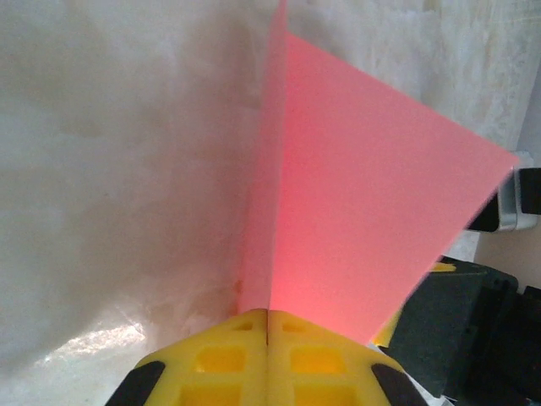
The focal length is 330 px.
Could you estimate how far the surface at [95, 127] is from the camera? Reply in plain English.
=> The picture puts the surface at [95, 127] at a depth of 80 mm.
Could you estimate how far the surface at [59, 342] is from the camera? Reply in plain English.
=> The picture puts the surface at [59, 342] at a depth of 84 mm.
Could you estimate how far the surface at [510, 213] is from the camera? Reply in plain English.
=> The picture puts the surface at [510, 213] at a depth of 163 mm.
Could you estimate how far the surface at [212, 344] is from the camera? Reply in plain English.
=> The picture puts the surface at [212, 344] at a depth of 71 mm.
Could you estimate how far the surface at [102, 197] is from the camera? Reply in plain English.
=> The picture puts the surface at [102, 197] at a depth of 85 mm.
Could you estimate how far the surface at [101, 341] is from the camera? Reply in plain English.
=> The picture puts the surface at [101, 341] at a depth of 92 mm.
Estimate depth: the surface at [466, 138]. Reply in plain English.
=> Seen from the camera, the surface at [466, 138] lies at a depth of 90 mm.
